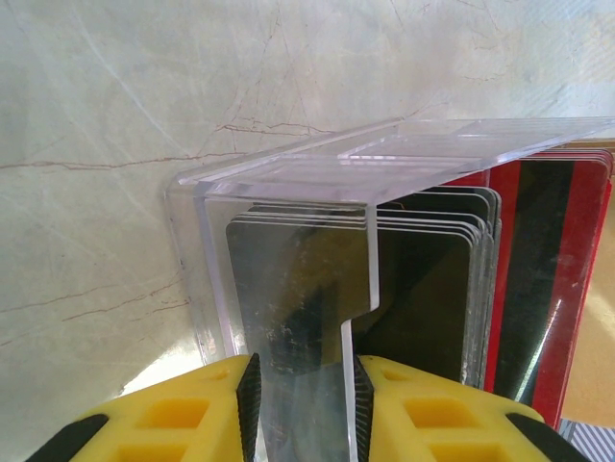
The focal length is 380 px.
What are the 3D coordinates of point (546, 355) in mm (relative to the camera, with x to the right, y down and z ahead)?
(68, 34, 104)

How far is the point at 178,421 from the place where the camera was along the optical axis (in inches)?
2.74

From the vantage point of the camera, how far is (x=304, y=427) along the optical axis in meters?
0.095

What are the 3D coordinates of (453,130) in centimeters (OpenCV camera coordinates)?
(6.4, -4.3, 16.0)

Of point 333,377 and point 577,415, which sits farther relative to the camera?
point 577,415

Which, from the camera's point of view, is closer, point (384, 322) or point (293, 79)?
point (384, 322)

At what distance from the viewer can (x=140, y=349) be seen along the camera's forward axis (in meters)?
0.092

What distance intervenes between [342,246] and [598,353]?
0.338 ft

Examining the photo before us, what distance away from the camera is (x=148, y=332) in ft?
0.302

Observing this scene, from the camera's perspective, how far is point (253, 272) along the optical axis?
8.8 centimetres

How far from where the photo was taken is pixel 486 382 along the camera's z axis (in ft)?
0.370

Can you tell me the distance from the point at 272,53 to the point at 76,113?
51 millimetres

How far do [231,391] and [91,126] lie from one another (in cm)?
5.8

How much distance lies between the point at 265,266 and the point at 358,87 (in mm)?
73

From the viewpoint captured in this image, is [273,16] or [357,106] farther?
[357,106]

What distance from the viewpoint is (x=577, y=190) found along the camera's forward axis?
0.088 meters

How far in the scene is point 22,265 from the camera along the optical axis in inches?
2.81

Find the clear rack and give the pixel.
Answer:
(288, 183)
